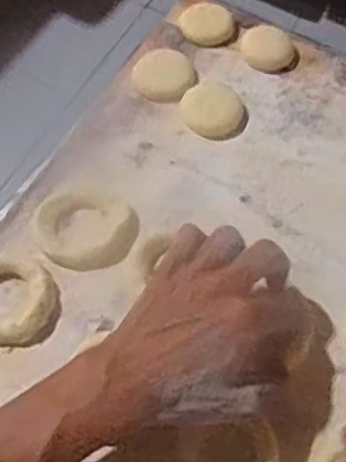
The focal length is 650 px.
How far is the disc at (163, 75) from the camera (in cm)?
54.8
